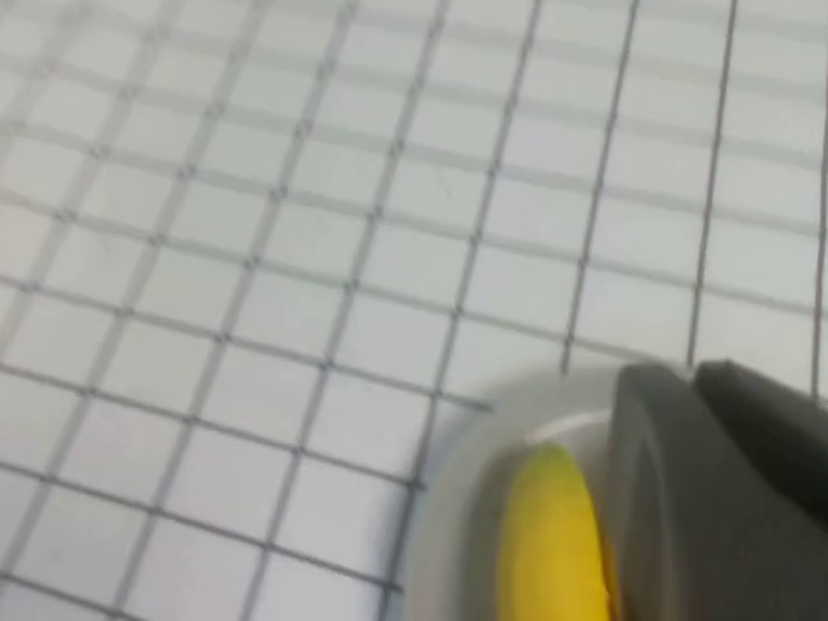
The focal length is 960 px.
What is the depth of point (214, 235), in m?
0.47
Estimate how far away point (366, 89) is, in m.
0.52
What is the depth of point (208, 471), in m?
0.40
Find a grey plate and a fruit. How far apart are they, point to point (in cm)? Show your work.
Grey plate: at (565, 411), depth ~ 39.1 cm
Fruit: at (551, 580), depth ~ 32.7 cm
Offset across the image ~ 5.2 cm
Depth offset = 39.1 - 32.7 = 6.4 cm
Distance = sqrt(offset across the image**2 + depth offset**2) = sqrt(5.2**2 + 6.4**2) = 8.2 cm
